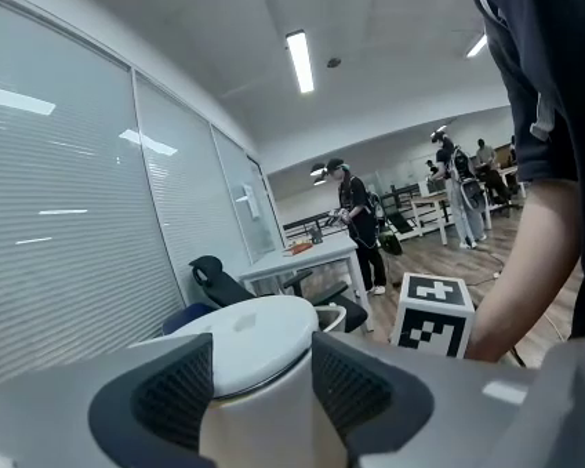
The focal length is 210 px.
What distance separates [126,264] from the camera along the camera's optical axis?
0.727 meters

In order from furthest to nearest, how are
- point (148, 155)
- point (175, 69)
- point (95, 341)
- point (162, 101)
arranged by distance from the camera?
1. point (175, 69)
2. point (162, 101)
3. point (148, 155)
4. point (95, 341)

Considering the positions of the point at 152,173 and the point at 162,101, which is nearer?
the point at 152,173

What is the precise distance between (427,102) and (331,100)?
1996mm

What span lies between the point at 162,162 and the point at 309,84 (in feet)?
8.487

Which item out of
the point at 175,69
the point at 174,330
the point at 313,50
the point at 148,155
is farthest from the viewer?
the point at 313,50

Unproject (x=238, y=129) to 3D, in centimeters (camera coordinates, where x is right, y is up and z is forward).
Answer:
(-89.9, 178.5, 322.8)

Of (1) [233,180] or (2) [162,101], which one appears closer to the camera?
(2) [162,101]

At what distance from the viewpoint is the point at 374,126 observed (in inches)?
152.22

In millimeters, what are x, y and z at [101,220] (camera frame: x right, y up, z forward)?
(-778, 59, 654)

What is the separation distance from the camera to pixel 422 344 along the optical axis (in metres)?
0.152

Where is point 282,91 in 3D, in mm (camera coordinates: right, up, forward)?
(-152, 2630, 3415)

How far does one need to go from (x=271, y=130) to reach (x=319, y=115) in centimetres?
104.5

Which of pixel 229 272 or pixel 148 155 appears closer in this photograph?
pixel 148 155

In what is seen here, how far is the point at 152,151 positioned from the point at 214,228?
0.737 metres

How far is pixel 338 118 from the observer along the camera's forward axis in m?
3.922

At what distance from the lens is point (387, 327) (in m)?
1.672

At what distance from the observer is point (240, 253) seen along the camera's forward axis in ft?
6.330

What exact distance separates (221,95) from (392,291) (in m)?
3.634

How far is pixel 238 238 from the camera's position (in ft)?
6.443

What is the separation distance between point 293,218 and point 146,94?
398.6 cm

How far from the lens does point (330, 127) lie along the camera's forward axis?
399.1cm

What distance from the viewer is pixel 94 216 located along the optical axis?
62.4cm
